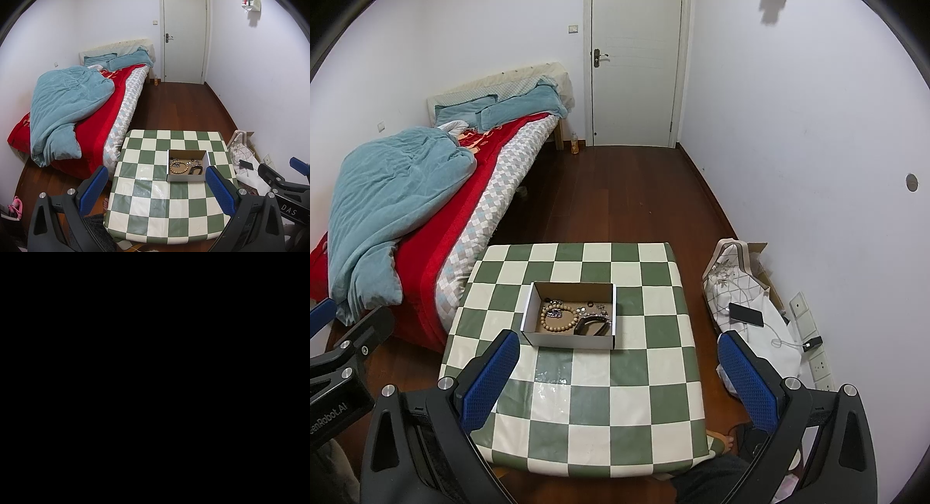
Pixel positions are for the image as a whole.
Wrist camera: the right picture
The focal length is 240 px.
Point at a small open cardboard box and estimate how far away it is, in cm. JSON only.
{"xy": [568, 342], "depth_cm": 43.1}
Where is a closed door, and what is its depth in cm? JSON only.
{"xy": [636, 74], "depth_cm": 164.4}
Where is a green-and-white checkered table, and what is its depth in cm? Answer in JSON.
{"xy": [597, 403], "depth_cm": 38.5}
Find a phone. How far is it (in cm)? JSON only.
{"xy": [746, 314], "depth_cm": 77.3}
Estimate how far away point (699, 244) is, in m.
1.304
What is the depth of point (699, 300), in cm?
105.7
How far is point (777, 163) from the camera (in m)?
0.805
